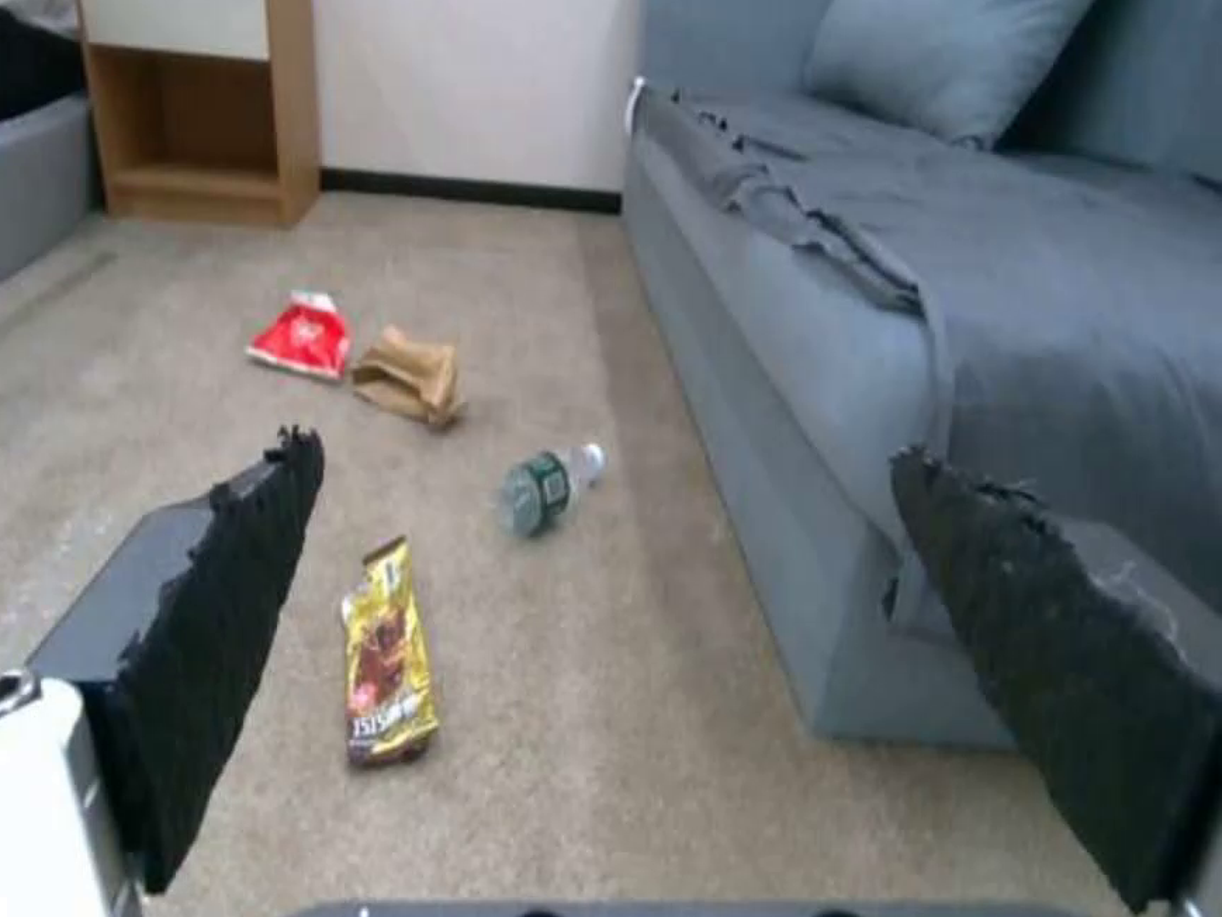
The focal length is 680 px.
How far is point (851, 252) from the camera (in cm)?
57.0
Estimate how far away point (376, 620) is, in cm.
66.3
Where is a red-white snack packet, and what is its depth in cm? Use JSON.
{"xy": [303, 336], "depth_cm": 105.3}
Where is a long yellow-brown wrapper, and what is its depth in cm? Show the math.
Location: (387, 654)
Edges: (367, 556), (396, 760)
Apparent size = √((396 − 367)² + (760 − 556)²) = 206 px
Real size ≈ 19.9 cm
Depth = focal length × real size / apparent size = 680 × 19.9 / 206 = 65.7 cm
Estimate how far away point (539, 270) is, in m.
1.506
